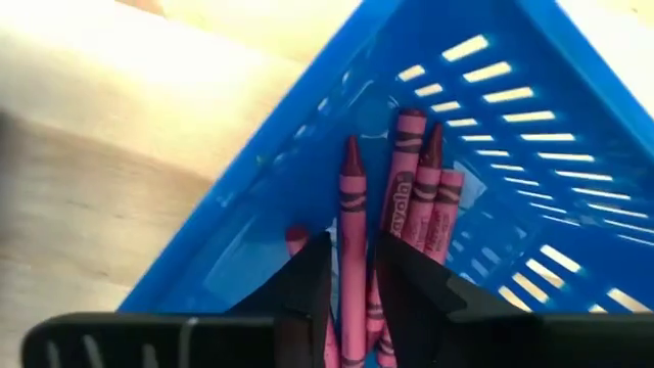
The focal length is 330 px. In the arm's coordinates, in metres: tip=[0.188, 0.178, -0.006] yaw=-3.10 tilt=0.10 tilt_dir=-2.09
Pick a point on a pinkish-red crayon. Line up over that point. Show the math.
Pinkish-red crayon: at (448, 197)
Going straight down, the gripper lands at: (357, 242)
Gap right in the picture ≈ 0.032 m
Gap up in the picture ≈ 0.014 m
Picture right, in the arm's axes = (cos(yaw), sin(yaw)) = (cos(-3.10), sin(-3.10)) = (-0.999, -0.042)
Picture up, in the arm's axes = (-sin(yaw), cos(yaw)) = (0.042, -0.999)
Move = gap right × picture right + gap up × picture up = 0.032 × (-0.999, -0.042) + 0.014 × (0.042, -0.999) = (-0.031, -0.015) m
Goal = tip + move = (0.188, 0.178) + (-0.031, -0.015) = (0.157, 0.163) m
Length of the move = √((-0.031)² + (-0.015)²) = 0.034 m
Already lined up (within 0.02 m)? 0.034 ≥ 0.02, so no
